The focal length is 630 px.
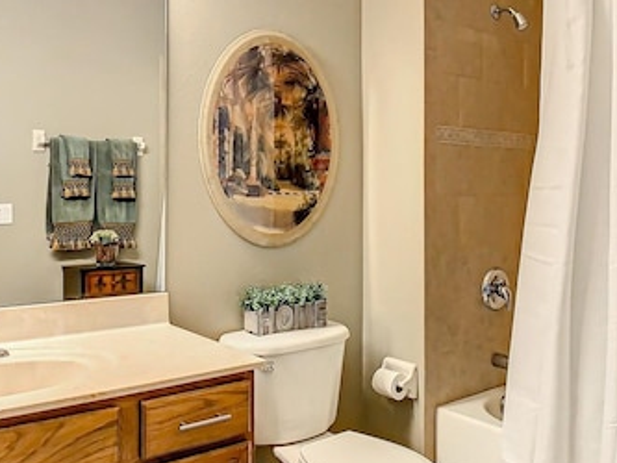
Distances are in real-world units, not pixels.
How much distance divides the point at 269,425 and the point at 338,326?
0.42 m

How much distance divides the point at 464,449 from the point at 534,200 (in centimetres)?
92

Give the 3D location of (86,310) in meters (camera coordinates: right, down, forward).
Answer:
(-0.66, 0.23, 1.84)

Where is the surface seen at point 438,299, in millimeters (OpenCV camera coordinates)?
(477, 250, 2384)

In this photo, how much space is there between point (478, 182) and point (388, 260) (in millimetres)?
482

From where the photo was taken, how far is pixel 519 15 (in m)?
2.51

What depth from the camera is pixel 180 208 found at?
2.05 m

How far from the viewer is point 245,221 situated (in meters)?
2.20

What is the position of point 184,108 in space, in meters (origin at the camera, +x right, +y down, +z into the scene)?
(-0.41, -0.41, 2.04)

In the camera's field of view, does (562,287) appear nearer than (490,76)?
Yes

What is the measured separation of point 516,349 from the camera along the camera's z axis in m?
2.09

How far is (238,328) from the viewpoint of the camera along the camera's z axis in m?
2.19

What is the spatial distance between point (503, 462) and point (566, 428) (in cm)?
26

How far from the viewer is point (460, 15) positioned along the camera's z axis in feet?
8.03

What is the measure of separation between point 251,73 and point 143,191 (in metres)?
0.59

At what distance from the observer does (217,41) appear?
212cm

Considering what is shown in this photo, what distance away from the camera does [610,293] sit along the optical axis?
1.86 meters

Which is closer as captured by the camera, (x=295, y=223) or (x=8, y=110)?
(x=8, y=110)

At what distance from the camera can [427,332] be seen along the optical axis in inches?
92.6

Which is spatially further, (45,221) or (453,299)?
(453,299)

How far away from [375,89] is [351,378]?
1148 millimetres
